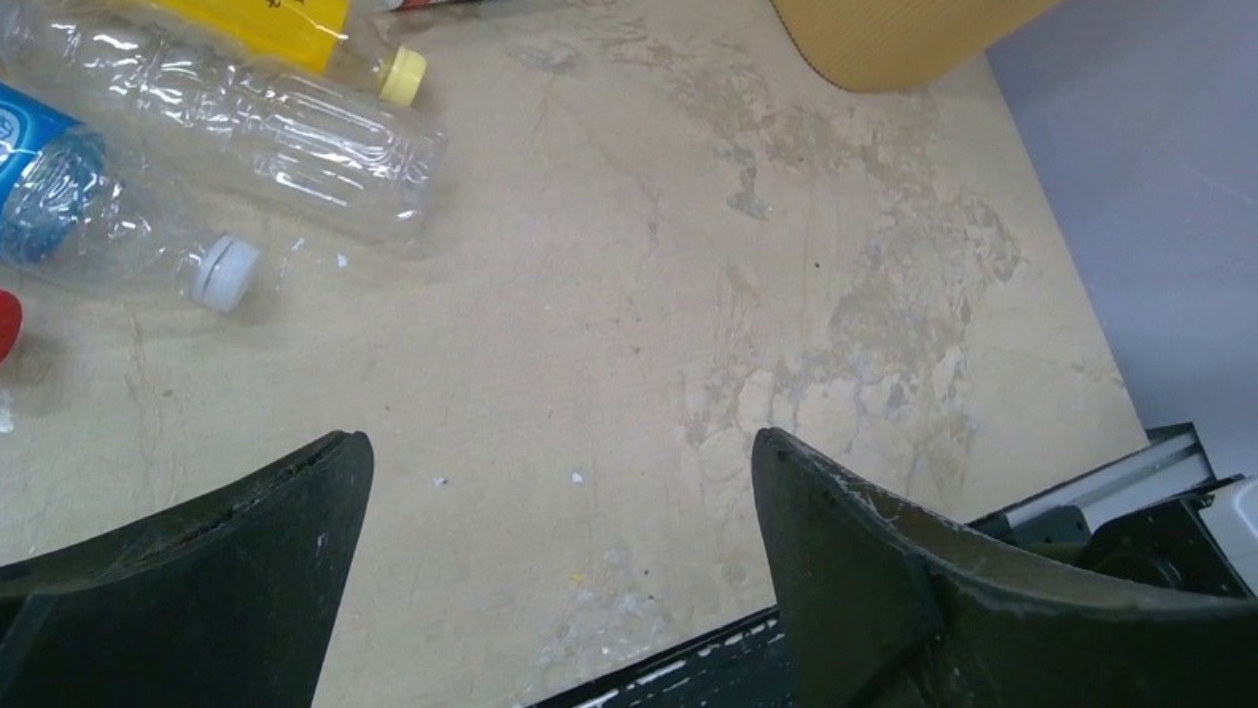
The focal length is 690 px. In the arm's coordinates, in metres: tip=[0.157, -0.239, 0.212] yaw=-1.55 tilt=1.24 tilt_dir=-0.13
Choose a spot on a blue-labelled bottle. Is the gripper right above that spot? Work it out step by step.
Blue-labelled bottle: at (7, 183)
Going straight down, the gripper lands at: (397, 522)
Offset right in the picture ≈ -0.161 m
Offset up in the picture ≈ 0.106 m
Picture right, in the arm's axes = (cos(yaw), sin(yaw)) = (cos(-1.55), sin(-1.55)) = (0.021, -1.000)
Picture up, in the arm's axes = (-sin(yaw), cos(yaw)) = (1.000, 0.021)
Move = offset right × picture right + offset up × picture up = -0.161 × (0.021, -1.000) + 0.106 × (1.000, 0.021) = (0.103, 0.163) m
New position = tip + move = (0.157, -0.239) + (0.103, 0.163) = (0.260, -0.076) m
Distance to move = √(0.103² + 0.163²) = 0.193 m
Lined up (within 0.02 m)? 0.193 ≥ 0.02, so no
